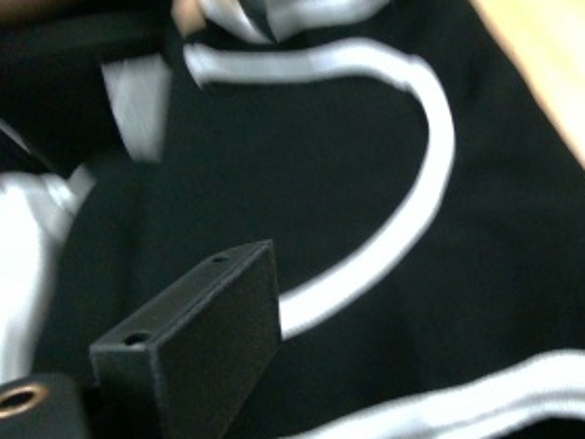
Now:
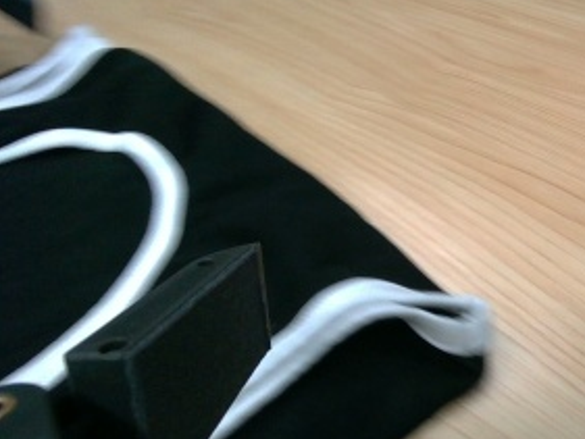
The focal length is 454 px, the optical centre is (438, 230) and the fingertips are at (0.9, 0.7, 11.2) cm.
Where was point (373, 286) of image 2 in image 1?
out of view
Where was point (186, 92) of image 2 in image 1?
[485, 28]
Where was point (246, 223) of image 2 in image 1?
[506, 215]
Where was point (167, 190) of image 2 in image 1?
[440, 145]
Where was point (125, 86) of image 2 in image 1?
[434, 12]
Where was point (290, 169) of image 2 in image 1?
[569, 161]
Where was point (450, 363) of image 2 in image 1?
out of view
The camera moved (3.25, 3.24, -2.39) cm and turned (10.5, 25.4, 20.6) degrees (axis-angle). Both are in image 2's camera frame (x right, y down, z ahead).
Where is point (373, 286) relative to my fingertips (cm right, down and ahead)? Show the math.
Match in image 1: out of view, so can't triangulate
Depth by eye: about 14.3 cm
Right of the camera = (x - centre x) * depth / focal length = (373 - 438) * 14.3 / 454 = -2.0 cm
Down from the camera = (y - centre y) * depth / focal length = (286 - 230) * 14.3 / 454 = 1.8 cm
Offset = (right, down, depth) - fingertips = (-2.0, 1.8, 14.3) - (0.9, 0.7, 11.2) = (-2.9, 1.1, 3.1) cm
Between the fingers? no
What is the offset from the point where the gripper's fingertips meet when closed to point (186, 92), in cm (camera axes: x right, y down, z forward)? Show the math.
Match in image 1: (485, 28)
Lens distortion: small
With the camera's turn undone = (485, 28) rotated by (-10.5, -25.4, -20.6) degrees = (221, 141)
Shift in y = 141 - 92 = 49 px
Pixels from centre = 141 - 230 = -89 px
Depth = (focal length * move down - pixels from centre * move ahead) / shift = (454 * 3.24 - (-89) * (-2.39)) / 49 = (1470.96 - 212.71) / 49 = 1258.25 / 49 = 25.7 cm
Right of the camera: about -14.4 cm
Down from the camera: about -7.9 cm
Offset = (right, down, depth) - fingertips = (-14.4, -7.9, 25.7) - (0.9, 0.7, 11.2) = (-15.3, -8.6, 14.5) cm
Between the fingers? no
